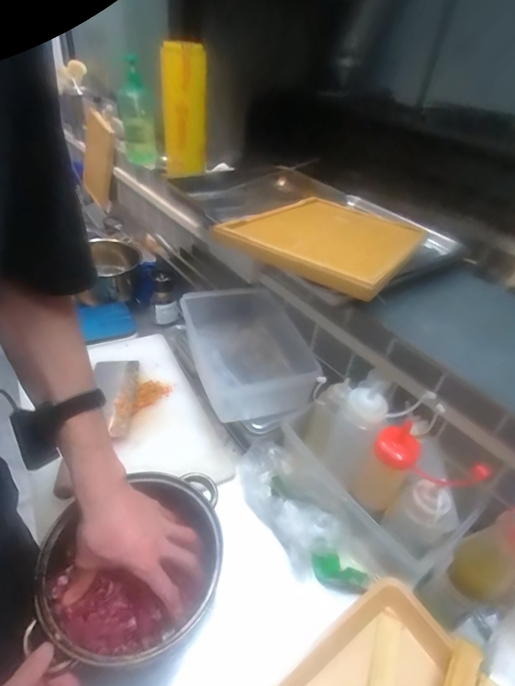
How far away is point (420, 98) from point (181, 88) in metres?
1.427

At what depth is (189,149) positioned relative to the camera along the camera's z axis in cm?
97.6

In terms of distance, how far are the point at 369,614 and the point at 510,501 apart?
27.3 centimetres

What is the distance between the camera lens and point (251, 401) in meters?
0.709

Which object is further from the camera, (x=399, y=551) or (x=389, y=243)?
(x=389, y=243)

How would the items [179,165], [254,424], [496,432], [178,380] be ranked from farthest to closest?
[179,165] → [178,380] → [254,424] → [496,432]

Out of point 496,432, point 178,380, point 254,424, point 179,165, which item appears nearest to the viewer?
point 496,432

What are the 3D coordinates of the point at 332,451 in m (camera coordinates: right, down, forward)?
(0.122, 0.176, 0.653)

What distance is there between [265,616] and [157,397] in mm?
404

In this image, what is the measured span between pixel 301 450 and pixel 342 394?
10.9cm

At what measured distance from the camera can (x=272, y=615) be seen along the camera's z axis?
0.590 meters

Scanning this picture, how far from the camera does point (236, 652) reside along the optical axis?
1.830 ft

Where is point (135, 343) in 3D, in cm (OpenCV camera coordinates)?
(-27.0, 0.1, 88.8)

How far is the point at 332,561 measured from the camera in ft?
1.948

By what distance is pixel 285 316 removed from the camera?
32.97 inches

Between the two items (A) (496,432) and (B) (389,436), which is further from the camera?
(A) (496,432)

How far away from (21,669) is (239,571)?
12.60 inches

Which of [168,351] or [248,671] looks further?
[168,351]

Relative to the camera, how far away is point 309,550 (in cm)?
54.9

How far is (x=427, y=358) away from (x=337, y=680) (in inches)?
16.81

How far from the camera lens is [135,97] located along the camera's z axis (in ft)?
3.617

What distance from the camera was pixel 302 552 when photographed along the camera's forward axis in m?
0.556

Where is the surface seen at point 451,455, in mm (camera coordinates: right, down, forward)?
(315, 183, 652)
